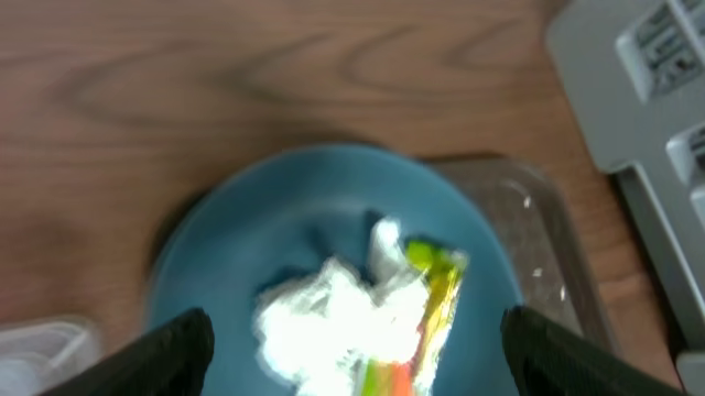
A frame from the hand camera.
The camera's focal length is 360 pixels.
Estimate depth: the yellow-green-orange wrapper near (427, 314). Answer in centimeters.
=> 21.6 cm
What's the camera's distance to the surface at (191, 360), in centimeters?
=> 8.7 cm
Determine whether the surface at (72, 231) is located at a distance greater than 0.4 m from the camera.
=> Nope
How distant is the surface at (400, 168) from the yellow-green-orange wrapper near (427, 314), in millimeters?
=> 91 mm
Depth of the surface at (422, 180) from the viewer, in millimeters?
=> 228 mm
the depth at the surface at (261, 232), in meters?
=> 0.229 m
